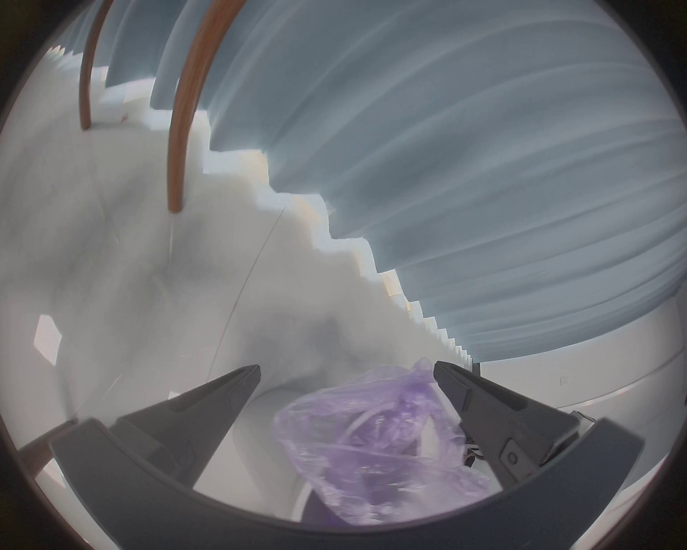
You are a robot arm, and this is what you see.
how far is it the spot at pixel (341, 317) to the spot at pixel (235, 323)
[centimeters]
~25.6 cm

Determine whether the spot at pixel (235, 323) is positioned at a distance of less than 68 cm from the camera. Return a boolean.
True

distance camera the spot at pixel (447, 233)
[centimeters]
~43.2 cm

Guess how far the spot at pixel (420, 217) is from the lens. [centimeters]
~44.8 cm

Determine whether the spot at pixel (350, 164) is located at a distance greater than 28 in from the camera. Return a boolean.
False

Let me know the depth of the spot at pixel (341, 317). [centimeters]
~46.6 cm

